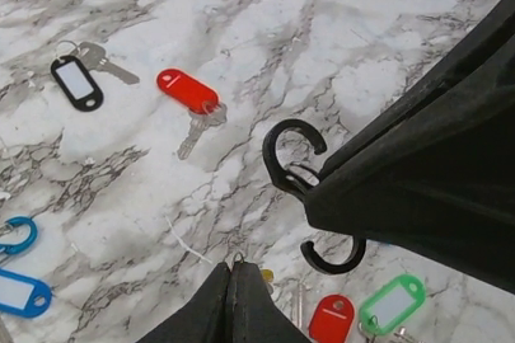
The way the black tag @ column 76, row 80 must go, vertically in the frame, to land at the green tag @ column 393, row 304 is down.
Left/right direction to push the black tag @ column 76, row 80 to the green tag @ column 393, row 304: right.
If the blue tag @ column 4, row 292 were picked up and set down at the red tag @ column 191, row 92, it would have traveled across the image to the right.
The answer for where the black tag @ column 76, row 80 is vertically in the image relative to the blue tag @ column 4, row 292 is up.
